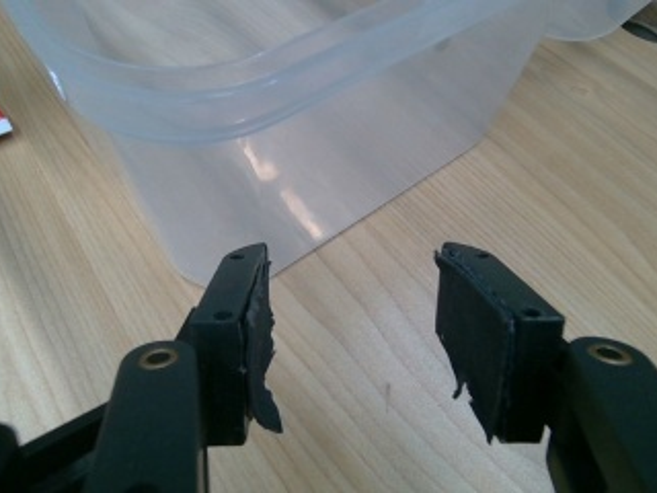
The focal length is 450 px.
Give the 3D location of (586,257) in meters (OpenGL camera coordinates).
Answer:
(0.112, -0.005, -0.196)

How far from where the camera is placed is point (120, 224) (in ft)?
0.604

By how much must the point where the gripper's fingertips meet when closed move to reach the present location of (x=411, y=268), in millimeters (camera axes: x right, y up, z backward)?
(28, -2, -74)

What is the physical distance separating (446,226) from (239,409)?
14.4 centimetres

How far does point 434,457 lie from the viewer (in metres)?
0.152

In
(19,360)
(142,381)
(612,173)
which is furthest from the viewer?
(612,173)

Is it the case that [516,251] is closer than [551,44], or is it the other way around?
[516,251]

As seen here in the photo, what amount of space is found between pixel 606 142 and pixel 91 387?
25.9 centimetres

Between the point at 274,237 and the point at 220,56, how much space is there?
0.390 ft

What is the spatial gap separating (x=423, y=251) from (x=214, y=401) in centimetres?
13.2

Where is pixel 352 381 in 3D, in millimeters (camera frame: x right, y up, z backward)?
(8, -49, -162)

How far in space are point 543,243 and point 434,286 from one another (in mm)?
56

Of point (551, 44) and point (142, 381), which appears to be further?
point (551, 44)

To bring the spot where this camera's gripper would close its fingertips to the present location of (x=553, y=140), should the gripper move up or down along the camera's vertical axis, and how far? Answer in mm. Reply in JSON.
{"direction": "up", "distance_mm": 60}

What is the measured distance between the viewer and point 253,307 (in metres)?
0.082

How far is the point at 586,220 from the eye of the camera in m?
0.206

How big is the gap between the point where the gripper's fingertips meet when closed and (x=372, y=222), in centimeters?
8.6

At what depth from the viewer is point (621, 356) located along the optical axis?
0.068 m

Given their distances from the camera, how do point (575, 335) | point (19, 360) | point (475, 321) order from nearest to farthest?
point (475, 321) → point (19, 360) → point (575, 335)

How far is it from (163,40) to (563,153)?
21.9 centimetres

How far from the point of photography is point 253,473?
0.145 metres

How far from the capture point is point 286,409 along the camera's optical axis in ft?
0.508

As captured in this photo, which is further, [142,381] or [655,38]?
[655,38]

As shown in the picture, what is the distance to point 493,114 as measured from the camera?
0.712 ft

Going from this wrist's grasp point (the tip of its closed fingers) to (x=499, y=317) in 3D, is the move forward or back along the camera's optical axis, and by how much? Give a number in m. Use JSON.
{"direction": "back", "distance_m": 0.038}

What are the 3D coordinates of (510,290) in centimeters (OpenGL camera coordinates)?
(3.2, -0.8, -8.0)

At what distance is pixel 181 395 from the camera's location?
6.0 cm
